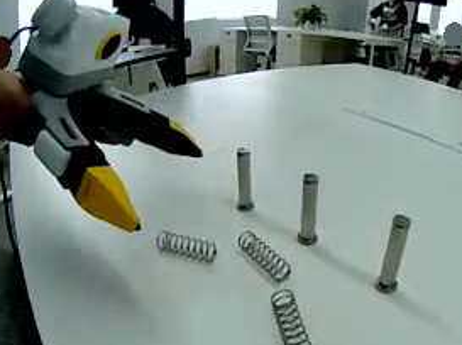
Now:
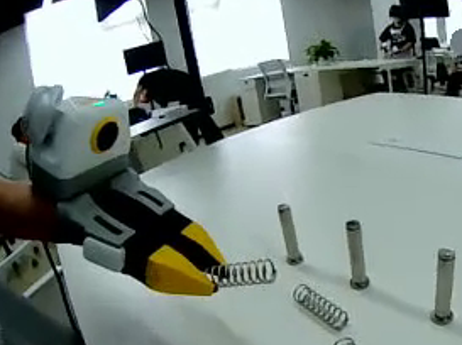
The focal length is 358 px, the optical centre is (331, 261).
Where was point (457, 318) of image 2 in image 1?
[402, 289]
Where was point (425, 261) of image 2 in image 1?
[379, 226]
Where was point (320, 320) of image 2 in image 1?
[262, 269]
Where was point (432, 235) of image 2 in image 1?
[388, 203]
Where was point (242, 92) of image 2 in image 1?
[222, 42]
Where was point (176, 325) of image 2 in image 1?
[115, 256]
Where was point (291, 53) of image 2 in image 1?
[279, 12]
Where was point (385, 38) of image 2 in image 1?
[376, 14]
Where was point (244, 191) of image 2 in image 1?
[206, 134]
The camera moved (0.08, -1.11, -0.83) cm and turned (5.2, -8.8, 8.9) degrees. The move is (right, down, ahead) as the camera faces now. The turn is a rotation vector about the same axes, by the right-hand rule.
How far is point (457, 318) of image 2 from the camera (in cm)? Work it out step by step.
Match in image 1: (402, 289)
Lens distortion: too large to triangulate
Depth ≈ 25.4 cm
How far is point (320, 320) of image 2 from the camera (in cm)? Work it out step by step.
Match in image 1: (262, 269)
Lens distortion: small
Corrected for the turn = (262, 269) rotated by (-5.2, 8.8, -8.9) degrees = (322, 307)
Parallax in y = 307 - 320 = -13 px
Pixels from centre = 307 - 261 = 46 px
Depth = (focal length · move down - pixels from centre · move ahead) / parallax = (358 · (-1.11) - 46 · (-0.83)) / (-13) = (-397.38 - (-38.18)) / (-13) = -359.2 / (-13) = 27.6 cm
